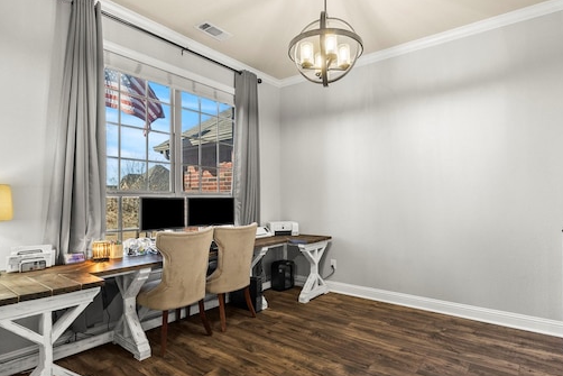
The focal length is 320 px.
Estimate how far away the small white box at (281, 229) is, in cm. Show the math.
Edge pixels: (267, 227), (298, 227)
Physical size ≈ 40.7 cm
Apparent size = 298 − 267 = 31 px
Distance from the camera = focal length × physical size ÷ apparent size = 320 × 40.7 ÷ 31 = 420.1 cm
